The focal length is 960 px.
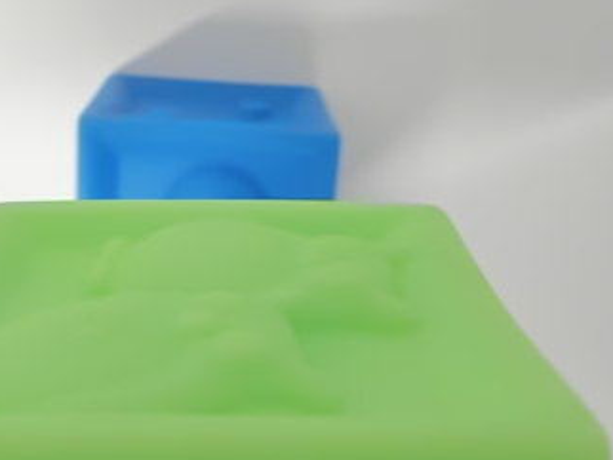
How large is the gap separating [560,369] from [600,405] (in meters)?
0.017

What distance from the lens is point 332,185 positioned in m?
0.195

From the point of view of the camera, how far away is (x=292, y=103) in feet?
0.751

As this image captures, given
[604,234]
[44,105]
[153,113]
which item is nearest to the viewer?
[153,113]

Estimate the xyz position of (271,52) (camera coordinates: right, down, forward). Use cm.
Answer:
(-0.9, -4.4, 23.7)

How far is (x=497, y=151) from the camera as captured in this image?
25.1 centimetres

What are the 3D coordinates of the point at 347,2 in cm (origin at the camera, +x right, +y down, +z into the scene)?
(1.0, -5.5, 23.5)

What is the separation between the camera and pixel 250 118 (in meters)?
0.218

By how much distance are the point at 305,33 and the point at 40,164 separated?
0.246 ft

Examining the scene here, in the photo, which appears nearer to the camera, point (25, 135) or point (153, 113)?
point (153, 113)

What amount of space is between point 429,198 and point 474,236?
0.053ft

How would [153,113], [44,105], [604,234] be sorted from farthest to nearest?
[604,234] > [44,105] > [153,113]

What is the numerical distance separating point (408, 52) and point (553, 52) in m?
0.035

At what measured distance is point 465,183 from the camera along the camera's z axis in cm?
25.3

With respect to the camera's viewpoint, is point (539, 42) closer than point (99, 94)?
No

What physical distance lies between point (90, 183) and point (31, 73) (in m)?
0.058

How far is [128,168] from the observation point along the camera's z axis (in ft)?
0.629

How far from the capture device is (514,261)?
0.261 m

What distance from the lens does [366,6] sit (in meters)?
0.236

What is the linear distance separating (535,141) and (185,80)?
0.090m

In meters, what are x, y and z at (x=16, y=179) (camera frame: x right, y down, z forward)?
(-0.075, -0.013, 0.243)

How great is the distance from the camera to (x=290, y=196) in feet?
0.641

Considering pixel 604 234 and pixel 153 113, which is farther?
pixel 604 234
